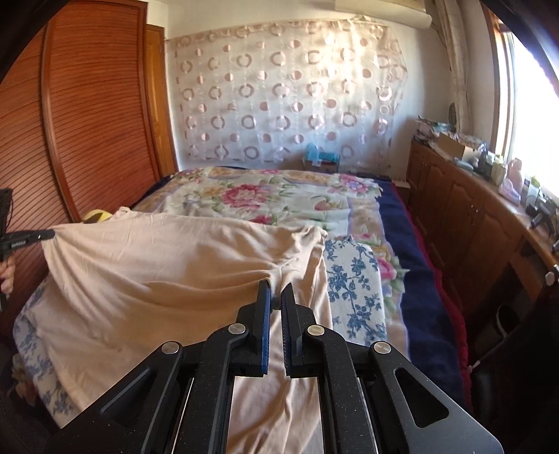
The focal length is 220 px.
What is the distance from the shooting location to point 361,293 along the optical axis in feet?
0.91

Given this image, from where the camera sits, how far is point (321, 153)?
6.162 ft

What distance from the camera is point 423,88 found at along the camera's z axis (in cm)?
130.8

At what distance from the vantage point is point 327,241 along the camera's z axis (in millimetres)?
372

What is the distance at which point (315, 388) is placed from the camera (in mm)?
174

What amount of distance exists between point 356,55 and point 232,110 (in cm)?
129.2

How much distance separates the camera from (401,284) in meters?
0.60

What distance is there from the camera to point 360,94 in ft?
4.94

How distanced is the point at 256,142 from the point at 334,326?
202.0 cm

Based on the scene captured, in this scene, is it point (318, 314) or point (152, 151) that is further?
point (152, 151)

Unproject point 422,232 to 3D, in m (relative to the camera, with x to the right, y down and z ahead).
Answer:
(1.252, 0.003, 1.504)

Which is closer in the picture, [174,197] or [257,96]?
[174,197]

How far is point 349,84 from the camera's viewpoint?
4.875 ft

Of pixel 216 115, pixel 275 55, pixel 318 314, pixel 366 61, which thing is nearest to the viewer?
pixel 318 314

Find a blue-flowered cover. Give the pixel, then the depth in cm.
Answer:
(352, 279), 29.9 cm

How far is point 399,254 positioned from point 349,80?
1.61 metres

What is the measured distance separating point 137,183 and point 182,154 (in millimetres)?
1227

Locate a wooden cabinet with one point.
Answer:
(472, 210)

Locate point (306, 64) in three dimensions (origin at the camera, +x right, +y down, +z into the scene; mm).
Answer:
(289, -1479, 1464)
